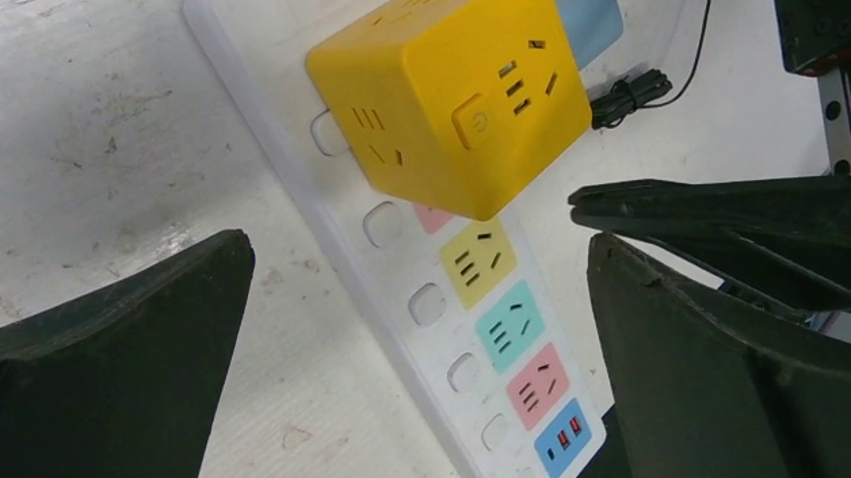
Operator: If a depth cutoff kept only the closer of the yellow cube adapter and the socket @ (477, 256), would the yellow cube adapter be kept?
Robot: yes
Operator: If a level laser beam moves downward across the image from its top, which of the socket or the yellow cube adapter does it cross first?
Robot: the yellow cube adapter
